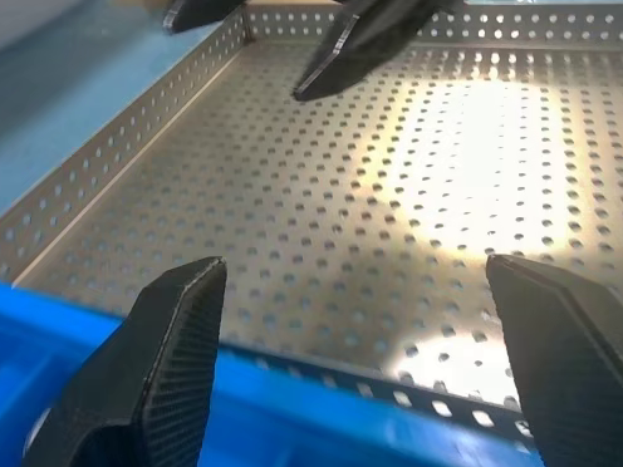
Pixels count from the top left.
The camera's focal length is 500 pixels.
Operator: What's the camera's distance to the point at (50, 251), in millimeters? Leave out the unit.
Robot: 326
Operator: i need the depth for the point at (55, 412)
(Unit: millimeters) Leave out the unit.
Robot: 62
Operator: The point at (305, 285) or the point at (186, 150): which one is farther away from the camera?
Robot: point at (186, 150)
Operator: Which is nearer to us in this shot, the point at (441, 339) or the point at (116, 245)?
Robot: point at (441, 339)
Operator: Please tell me the depth of the point at (526, 144) as seen from the camera. (Unit: millimeters) Leave out the unit.
Robot: 344
